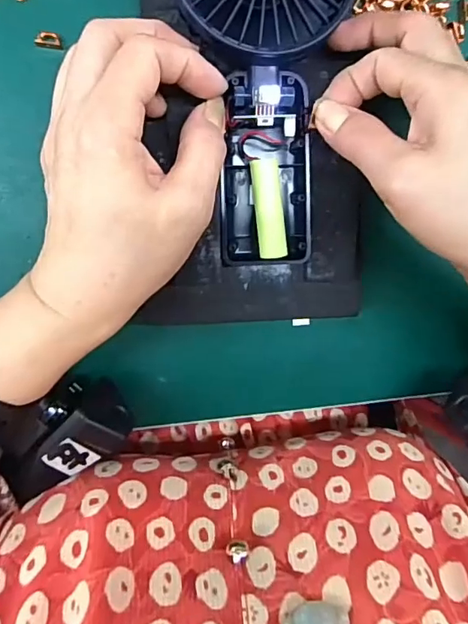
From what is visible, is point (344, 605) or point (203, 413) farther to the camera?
point (203, 413)

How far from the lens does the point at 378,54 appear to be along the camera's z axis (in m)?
0.210

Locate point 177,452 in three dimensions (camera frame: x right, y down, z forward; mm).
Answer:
(-36, 84, 320)

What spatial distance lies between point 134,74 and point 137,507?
0.193 m

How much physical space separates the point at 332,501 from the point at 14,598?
14.3cm

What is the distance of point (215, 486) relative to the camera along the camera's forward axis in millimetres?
256

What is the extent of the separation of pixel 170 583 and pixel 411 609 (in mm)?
97

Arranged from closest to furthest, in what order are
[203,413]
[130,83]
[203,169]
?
[130,83] → [203,169] → [203,413]

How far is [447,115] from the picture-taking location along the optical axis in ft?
0.601

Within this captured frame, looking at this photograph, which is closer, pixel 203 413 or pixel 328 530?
pixel 328 530

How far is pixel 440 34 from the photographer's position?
211mm

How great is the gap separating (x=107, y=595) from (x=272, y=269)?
161 mm

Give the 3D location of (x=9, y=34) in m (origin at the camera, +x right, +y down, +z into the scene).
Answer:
(-0.119, -0.148, 0.236)

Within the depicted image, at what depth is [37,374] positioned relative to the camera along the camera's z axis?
0.689ft

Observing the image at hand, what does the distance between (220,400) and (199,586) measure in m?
0.098

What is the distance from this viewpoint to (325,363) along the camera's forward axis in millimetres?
297

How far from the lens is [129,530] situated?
23.1cm

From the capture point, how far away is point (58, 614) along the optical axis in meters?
0.207

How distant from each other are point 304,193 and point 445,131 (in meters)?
0.075

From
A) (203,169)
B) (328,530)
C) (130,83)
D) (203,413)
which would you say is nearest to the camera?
(130,83)

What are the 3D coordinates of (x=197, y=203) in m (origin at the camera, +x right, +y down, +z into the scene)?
(-0.015, -0.047, 0.198)

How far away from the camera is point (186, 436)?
321mm
